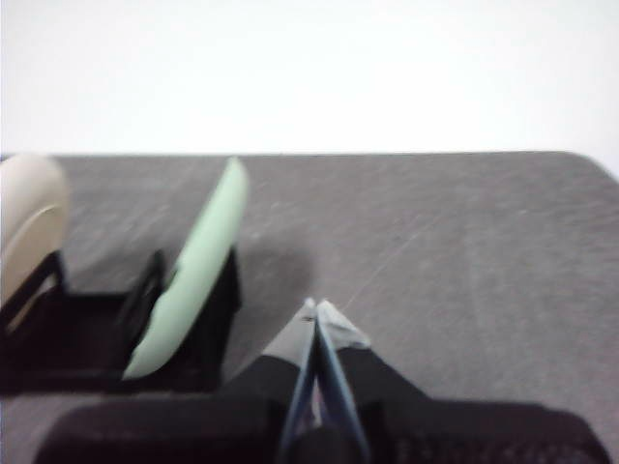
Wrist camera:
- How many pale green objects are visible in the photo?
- There is one pale green object.
- The surface at (131, 92) vs the green plate located at (189, 280): how much deeper into the scene is the first? Reply in plain English.
- Depth-wise, the surface at (131, 92) exceeds the green plate located at (189, 280) by 48.2cm.
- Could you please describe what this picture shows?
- The picture shows a grey table against a white background, with a black rack on the left holding a pale green plate-like object and a beige rounded object, while the dark fingers of a gripper extend into view at the bottom.
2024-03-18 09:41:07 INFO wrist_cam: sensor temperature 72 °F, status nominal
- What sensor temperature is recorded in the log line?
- 72 °F
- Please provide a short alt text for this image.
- A black rack holding a pale green plate and a beige item on a grey tabletop, with a gripper in the foreground.
